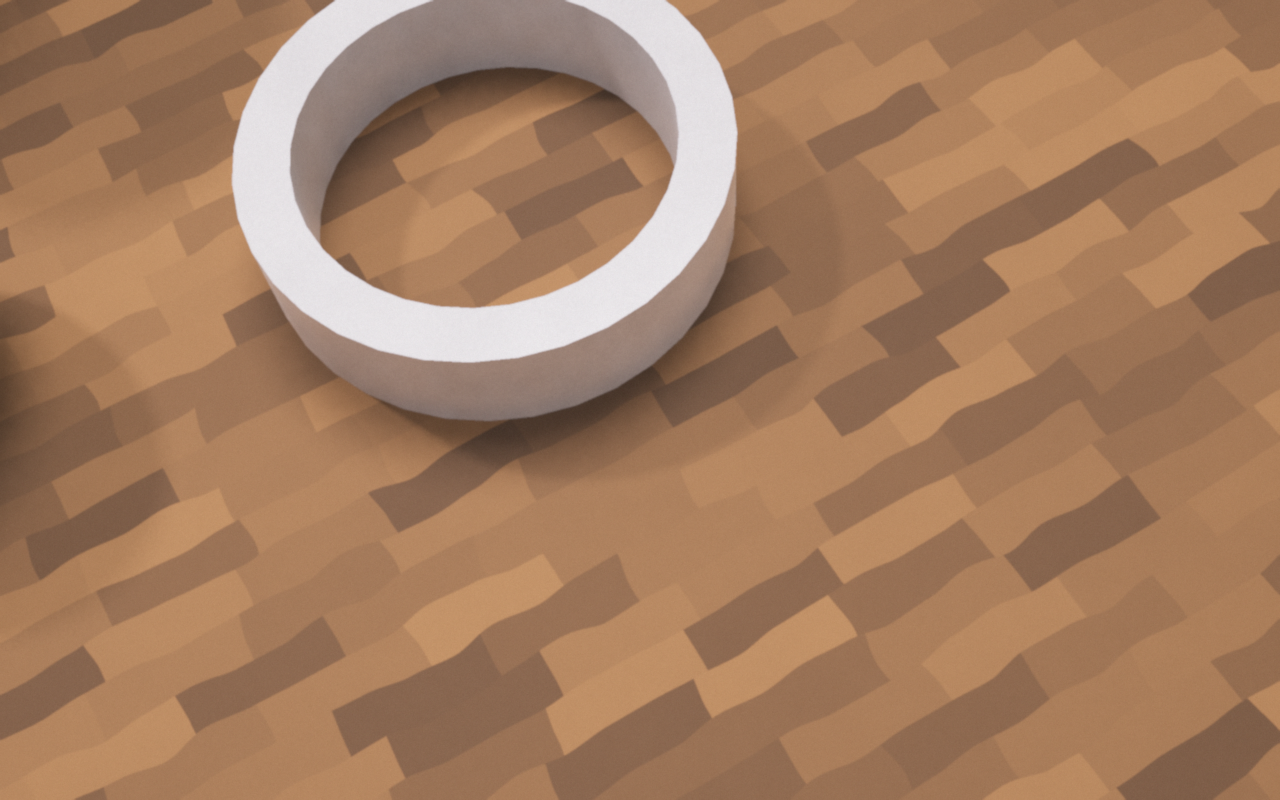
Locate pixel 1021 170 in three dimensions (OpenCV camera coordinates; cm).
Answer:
(7.9, -4.8, 29.9)

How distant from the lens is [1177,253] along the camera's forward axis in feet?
0.95

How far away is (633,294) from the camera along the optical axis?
0.26 meters

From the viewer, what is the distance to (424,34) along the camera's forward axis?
0.30 metres

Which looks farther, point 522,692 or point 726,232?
point 726,232

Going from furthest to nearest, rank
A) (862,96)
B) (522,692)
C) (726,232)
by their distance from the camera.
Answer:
(862,96) → (726,232) → (522,692)

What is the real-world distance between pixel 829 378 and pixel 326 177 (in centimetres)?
11.4

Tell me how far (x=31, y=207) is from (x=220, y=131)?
43mm

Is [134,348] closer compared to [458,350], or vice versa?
[458,350]

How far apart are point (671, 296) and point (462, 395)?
4.3 centimetres

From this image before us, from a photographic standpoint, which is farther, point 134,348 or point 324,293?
point 134,348

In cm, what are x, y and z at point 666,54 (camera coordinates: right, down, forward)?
(0.5, -6.9, 28.7)

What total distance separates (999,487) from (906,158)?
76mm

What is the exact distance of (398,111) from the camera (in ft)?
1.03

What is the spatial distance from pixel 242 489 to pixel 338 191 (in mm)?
69

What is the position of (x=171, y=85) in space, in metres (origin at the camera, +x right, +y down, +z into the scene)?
(-0.104, -0.070, 0.320)

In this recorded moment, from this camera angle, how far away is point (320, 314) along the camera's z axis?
26.3 cm

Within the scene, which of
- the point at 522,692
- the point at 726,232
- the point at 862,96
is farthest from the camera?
the point at 862,96

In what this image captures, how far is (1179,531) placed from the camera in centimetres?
26.2

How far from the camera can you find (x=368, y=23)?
294 millimetres

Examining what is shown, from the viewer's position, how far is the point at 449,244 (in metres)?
0.30

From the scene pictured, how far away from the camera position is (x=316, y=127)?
29.4 centimetres
